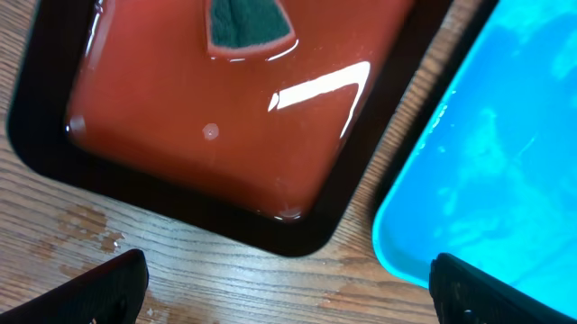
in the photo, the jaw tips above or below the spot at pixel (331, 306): Above
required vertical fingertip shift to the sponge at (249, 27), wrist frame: Up: 6.9 cm
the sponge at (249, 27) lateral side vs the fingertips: Left
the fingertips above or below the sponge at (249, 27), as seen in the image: Below
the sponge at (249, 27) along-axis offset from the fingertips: 10.3 cm
